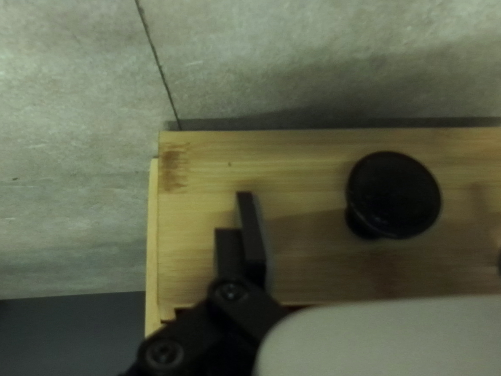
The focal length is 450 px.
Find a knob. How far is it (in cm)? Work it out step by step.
Pixel: (394, 189)
Endpoints: (345, 195), (441, 195)
Apparent size = 441 - 345 = 96 px
True size ≈ 3.4 cm
Distance from the camera = focal length * true size / apparent size = 450 * 3.4 / 96 = 15.9 cm
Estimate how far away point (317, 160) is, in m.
0.18
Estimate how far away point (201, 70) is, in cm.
16.1
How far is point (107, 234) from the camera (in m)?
0.33
